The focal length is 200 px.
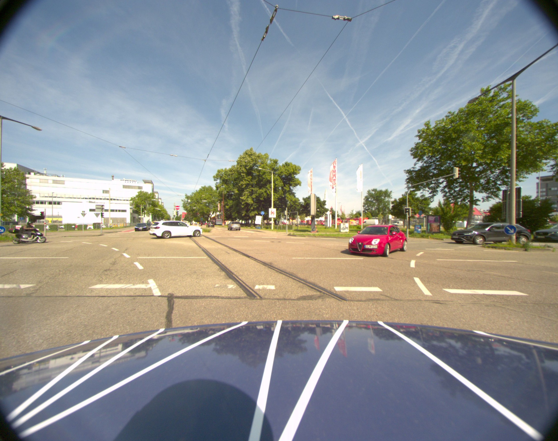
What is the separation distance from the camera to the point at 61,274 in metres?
6.33

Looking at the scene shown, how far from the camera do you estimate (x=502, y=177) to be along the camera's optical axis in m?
20.3

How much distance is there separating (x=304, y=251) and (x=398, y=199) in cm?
3304

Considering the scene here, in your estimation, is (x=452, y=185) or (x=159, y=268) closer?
(x=159, y=268)

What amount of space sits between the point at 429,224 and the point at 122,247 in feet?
92.9

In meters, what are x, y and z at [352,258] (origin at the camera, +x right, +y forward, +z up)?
(3.35, 9.08, -1.64)

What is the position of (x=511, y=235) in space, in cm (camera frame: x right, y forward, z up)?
(1345, 1139, -77)

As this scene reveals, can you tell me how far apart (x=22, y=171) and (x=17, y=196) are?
5.31m

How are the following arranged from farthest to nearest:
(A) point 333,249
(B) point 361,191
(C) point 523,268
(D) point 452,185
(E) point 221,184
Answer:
(E) point 221,184, (B) point 361,191, (D) point 452,185, (A) point 333,249, (C) point 523,268

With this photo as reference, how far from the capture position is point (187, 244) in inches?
548

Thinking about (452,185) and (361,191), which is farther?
(361,191)

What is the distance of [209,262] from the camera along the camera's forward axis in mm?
8142

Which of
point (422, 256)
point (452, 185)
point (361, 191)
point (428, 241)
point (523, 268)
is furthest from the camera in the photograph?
point (361, 191)

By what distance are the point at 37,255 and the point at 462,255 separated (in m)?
21.3

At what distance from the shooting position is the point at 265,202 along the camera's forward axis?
57.7 m

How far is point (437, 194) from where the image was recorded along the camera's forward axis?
23152mm

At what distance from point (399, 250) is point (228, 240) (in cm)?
1279

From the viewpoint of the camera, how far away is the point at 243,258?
907cm

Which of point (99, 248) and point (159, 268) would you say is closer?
point (159, 268)

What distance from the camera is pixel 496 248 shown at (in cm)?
1134

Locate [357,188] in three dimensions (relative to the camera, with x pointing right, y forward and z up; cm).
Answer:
(1391, 3510, 603)

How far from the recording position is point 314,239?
18.7 meters

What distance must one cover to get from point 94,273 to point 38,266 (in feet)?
10.9
